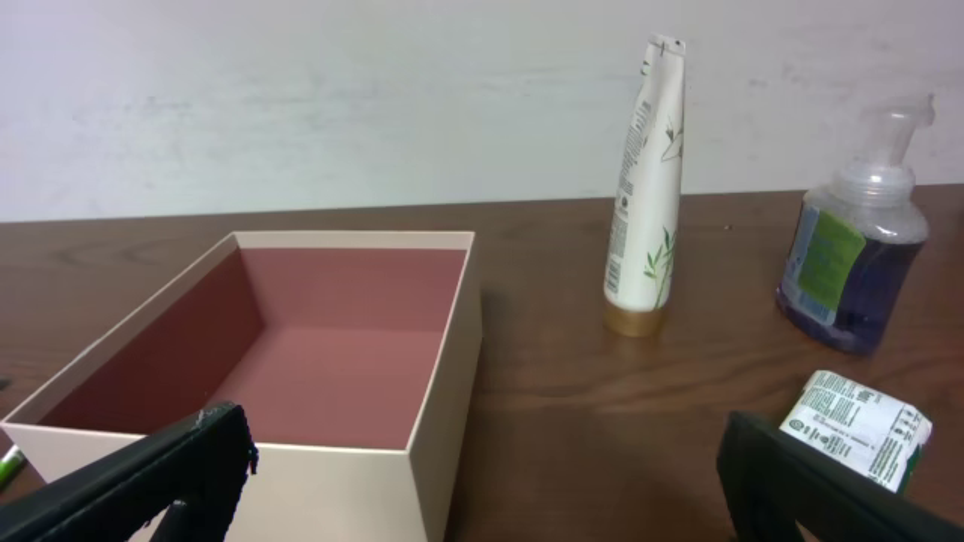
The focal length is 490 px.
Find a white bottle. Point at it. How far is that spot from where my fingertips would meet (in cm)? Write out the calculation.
Where the fingertips would meet: at (476, 448), depth ≈ 9.5 cm
White bottle: at (648, 194), depth ≈ 31.7 cm
Forward = object depth - fingertip depth = 31.7 - 9.5 = 22.2 cm
Right of the fingertips ≈ 11.1 cm
Down from the fingertips ≈ -8.3 cm
Distance = √(forward² + right² + down²) = √(22.2² + 11.1² + (-8.3)²) = 26.2 cm
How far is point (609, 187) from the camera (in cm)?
59.5
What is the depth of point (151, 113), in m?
0.579
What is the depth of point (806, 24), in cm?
49.0
